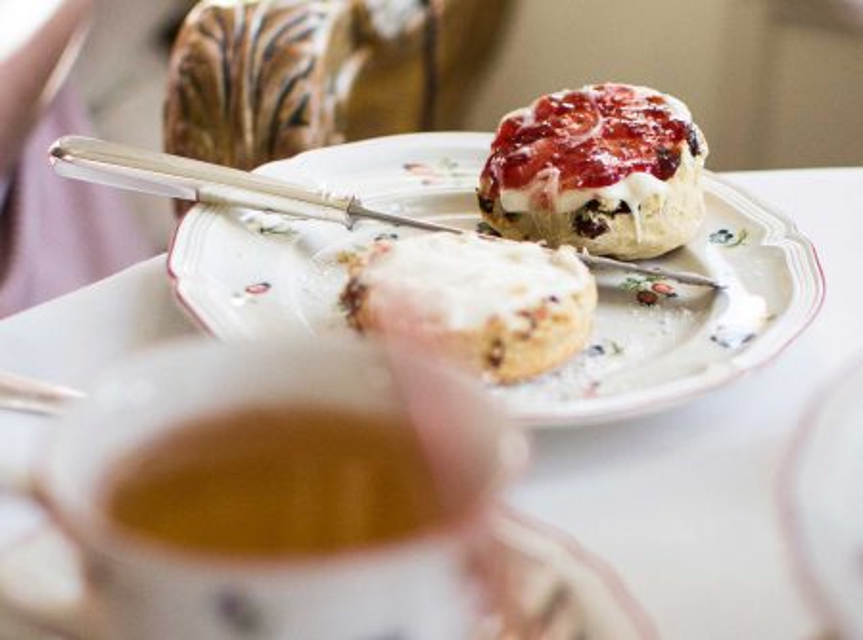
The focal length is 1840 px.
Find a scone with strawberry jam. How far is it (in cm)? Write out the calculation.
Position in the image: (597, 171)
Edges: (482, 175), (702, 167)
Size in the image = √((702 − 482)² + (175 − 167)²) = 220 px
Real size ≈ 6.5 cm
Distance = focal length × real size ÷ size in the image = 1840 × 6.5 ÷ 220 = 54.4 cm
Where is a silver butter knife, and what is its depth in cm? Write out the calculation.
Position in the image: (252, 194)
Edges: (50, 154), (718, 286)
Size in the image = √((718 − 50)² + (286 − 154)²) = 681 px
Real size ≈ 20.1 cm
Distance = focal length × real size ÷ size in the image = 1840 × 20.1 ÷ 681 = 54.3 cm
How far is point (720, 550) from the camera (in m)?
0.416
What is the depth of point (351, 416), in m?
0.345
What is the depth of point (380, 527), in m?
0.331
